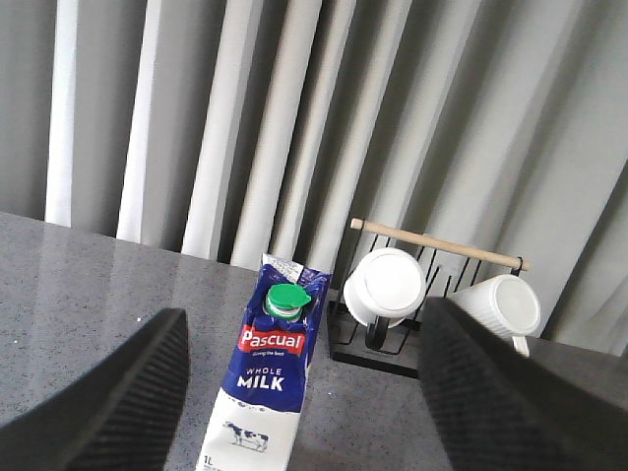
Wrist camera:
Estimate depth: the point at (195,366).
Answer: around 0.576 metres
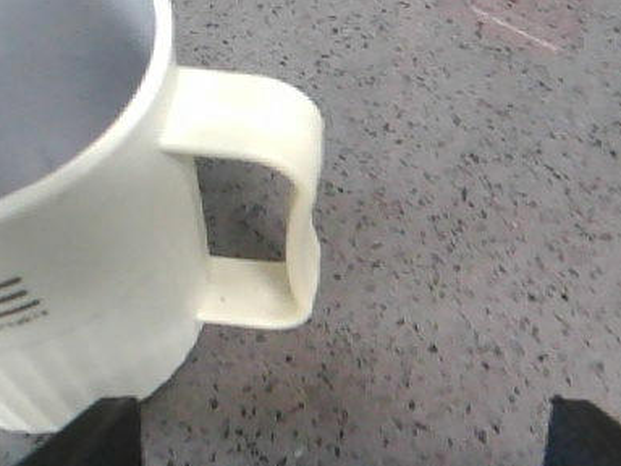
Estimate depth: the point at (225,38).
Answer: around 0.269 metres
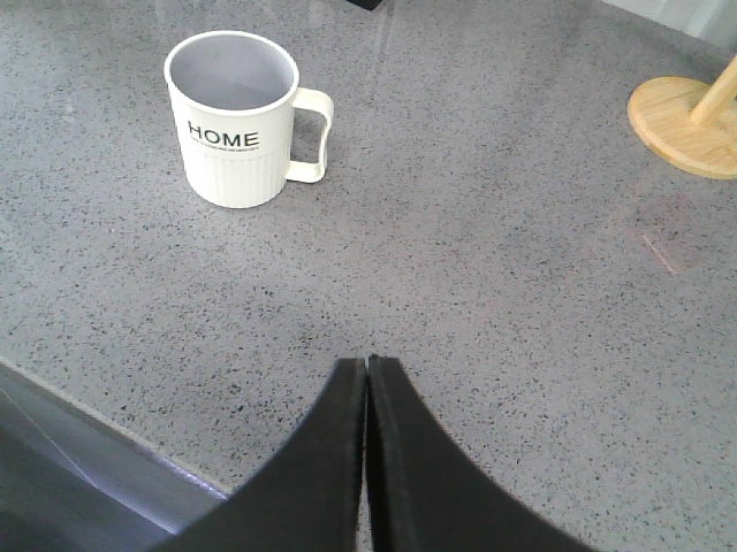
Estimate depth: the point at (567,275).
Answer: around 0.437 metres
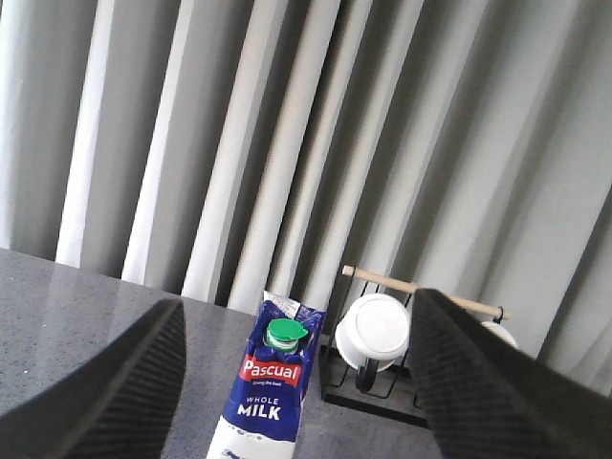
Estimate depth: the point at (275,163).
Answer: around 0.775 metres
